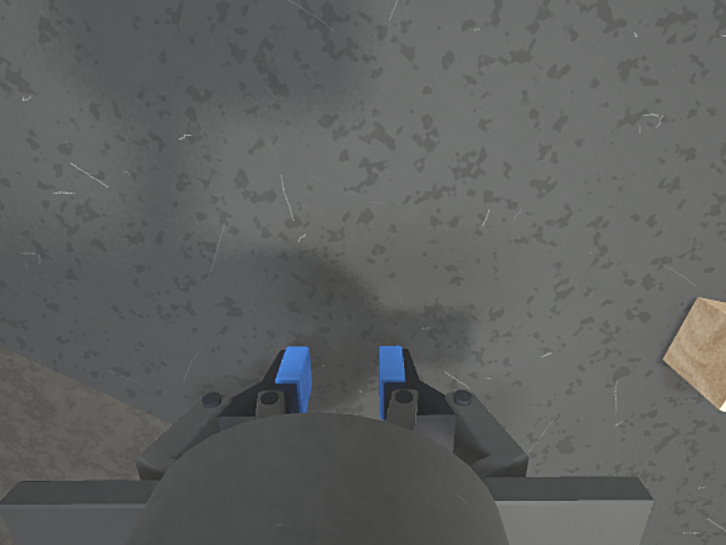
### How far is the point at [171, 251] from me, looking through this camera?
That's 14.4 cm.

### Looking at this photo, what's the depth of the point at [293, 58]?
The point at [293, 58] sits about 11.8 cm away.

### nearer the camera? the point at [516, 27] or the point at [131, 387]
The nearer one is the point at [516, 27].

